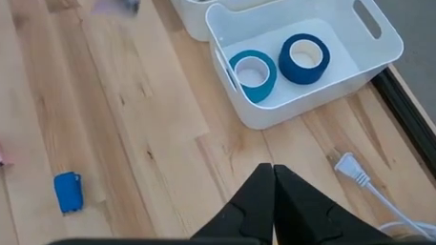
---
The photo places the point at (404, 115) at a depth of 36.6 centimetres.
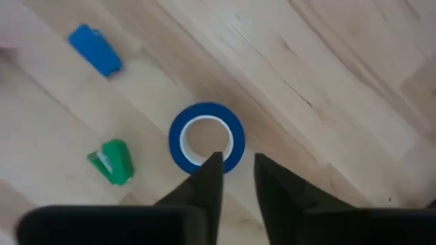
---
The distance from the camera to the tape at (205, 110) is 17.9 centimetres.
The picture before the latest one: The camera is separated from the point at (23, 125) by 36.7 centimetres.
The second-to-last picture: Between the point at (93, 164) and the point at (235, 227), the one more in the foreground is the point at (235, 227).
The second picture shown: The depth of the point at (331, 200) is 6.2 centimetres.
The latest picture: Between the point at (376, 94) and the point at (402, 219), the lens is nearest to the point at (402, 219).
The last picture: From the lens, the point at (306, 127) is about 19.9 centimetres away.
